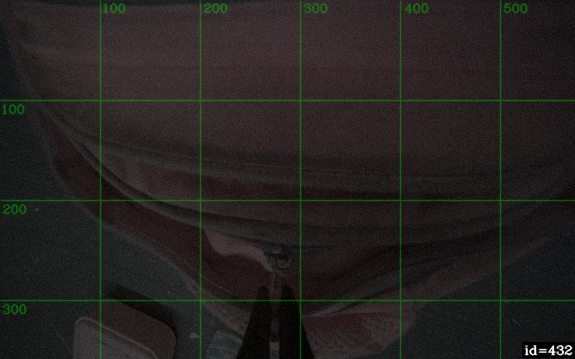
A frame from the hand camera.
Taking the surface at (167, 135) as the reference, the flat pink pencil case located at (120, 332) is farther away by 3.4in.
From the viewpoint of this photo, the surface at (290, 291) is 3.3in away.
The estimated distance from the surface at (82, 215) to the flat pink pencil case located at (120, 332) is 4.2in.
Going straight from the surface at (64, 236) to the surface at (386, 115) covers 11.4in.
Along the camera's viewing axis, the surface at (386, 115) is 3.3in out.
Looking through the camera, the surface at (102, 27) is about 3.9in away.
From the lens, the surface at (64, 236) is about 7.8in away.
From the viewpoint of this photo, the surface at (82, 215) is 7.4in away.
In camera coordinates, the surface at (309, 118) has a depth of 3.4in.
